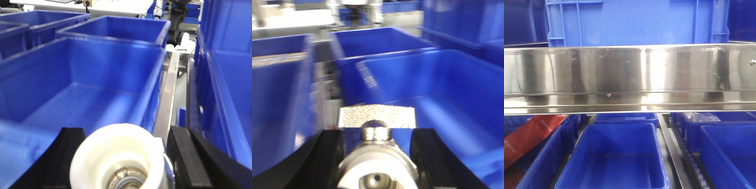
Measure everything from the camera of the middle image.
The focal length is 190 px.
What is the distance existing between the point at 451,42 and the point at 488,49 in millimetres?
196

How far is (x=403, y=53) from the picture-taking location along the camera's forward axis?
1.978ft

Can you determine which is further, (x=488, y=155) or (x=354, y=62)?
(x=354, y=62)

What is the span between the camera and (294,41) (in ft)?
2.858

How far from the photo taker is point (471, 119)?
55.0 centimetres

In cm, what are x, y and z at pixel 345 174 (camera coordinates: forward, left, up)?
(9.4, 1.3, -4.3)

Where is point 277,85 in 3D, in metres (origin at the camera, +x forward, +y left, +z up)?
(0.552, 0.274, 0.001)

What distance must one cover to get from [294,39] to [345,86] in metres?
0.427

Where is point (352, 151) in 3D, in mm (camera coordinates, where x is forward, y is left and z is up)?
(101, 11, -35)

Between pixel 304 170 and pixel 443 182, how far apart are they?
5.3 centimetres

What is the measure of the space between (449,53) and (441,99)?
15.6cm

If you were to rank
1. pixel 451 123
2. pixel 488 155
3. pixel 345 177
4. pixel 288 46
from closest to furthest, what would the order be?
pixel 345 177
pixel 488 155
pixel 451 123
pixel 288 46

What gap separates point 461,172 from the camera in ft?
0.240

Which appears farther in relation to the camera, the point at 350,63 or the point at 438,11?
the point at 438,11

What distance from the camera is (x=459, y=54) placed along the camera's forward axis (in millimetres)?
596

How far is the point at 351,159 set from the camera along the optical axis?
9.5 centimetres

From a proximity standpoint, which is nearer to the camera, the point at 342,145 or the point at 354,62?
the point at 342,145

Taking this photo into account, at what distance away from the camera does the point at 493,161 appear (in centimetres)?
25.0

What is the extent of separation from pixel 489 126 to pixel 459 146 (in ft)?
0.382

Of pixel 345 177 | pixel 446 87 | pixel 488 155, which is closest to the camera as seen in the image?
pixel 345 177

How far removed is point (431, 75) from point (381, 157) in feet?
1.937

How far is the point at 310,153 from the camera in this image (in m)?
0.087

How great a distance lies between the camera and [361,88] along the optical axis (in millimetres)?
591
